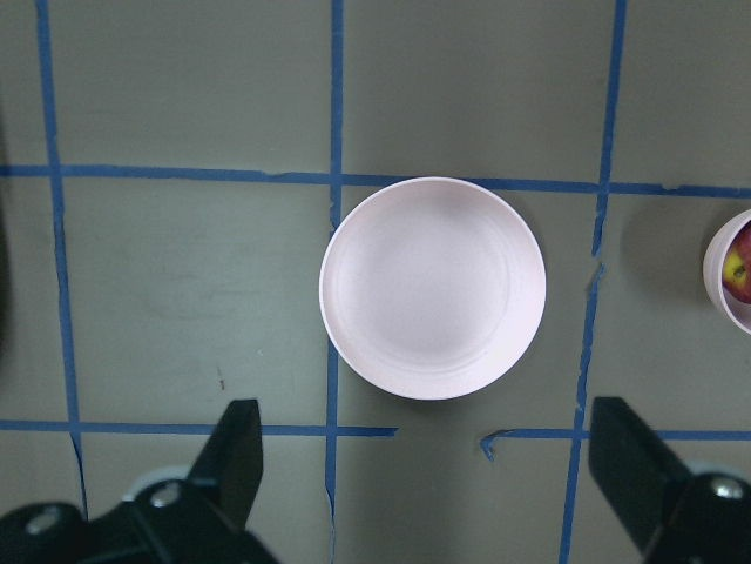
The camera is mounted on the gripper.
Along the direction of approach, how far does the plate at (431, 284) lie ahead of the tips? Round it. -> 34 cm
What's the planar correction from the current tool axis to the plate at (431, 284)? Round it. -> Right by 2 cm / down by 4 cm
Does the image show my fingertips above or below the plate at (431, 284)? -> Below
